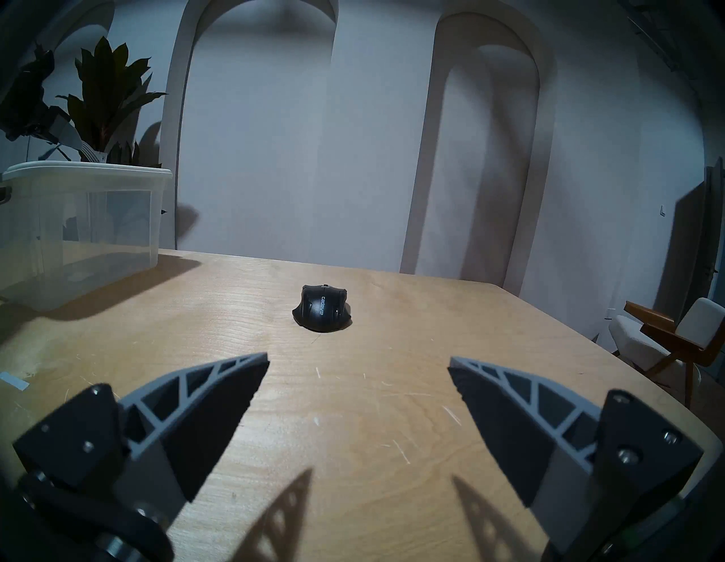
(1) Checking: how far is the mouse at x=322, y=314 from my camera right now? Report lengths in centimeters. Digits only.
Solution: 33
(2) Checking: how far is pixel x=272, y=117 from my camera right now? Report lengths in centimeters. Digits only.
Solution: 142
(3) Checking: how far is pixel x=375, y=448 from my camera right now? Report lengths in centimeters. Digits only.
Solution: 17
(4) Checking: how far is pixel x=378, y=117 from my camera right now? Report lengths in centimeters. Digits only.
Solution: 131
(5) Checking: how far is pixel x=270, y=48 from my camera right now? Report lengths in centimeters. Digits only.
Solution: 131
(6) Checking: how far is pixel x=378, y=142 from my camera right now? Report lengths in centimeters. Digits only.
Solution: 134
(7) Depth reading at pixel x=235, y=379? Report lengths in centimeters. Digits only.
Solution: 8
